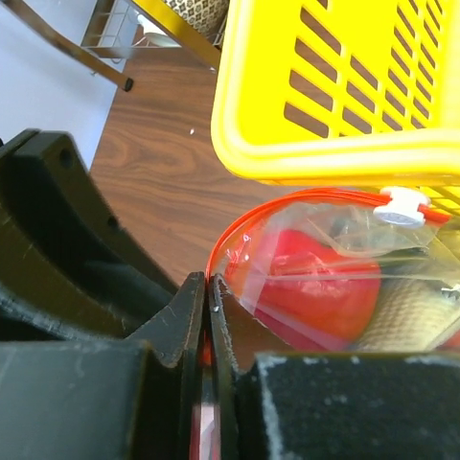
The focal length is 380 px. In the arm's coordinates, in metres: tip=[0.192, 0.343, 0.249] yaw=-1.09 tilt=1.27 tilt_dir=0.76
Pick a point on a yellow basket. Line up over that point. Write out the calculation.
Yellow basket: at (331, 85)
Where the gripper would land: (387, 315)
Error right in the image ≈ 0.039 m (measured in the arm's xy plane; from this camera angle, the point appears left of the landing spot)
Error up in the image ≈ 0.101 m
Image right, in the arm's axes = (cos(yaw), sin(yaw)) = (cos(-1.09), sin(-1.09)) = (0.462, -0.887)
Image up, in the arm's axes = (-sin(yaw), cos(yaw)) = (0.887, 0.462)
Move = error right · image right + error up · image up = 0.039 · (0.462, -0.887) + 0.101 · (0.887, 0.462) = (0.108, 0.012) m
Goal = tip + move = (0.192, 0.343) + (0.108, 0.012) = (0.300, 0.355) m
Length of the move = √(0.108² + 0.012²) = 0.109 m
Lined up before moving (within 0.02 m)? 0.109 ≥ 0.02, so no
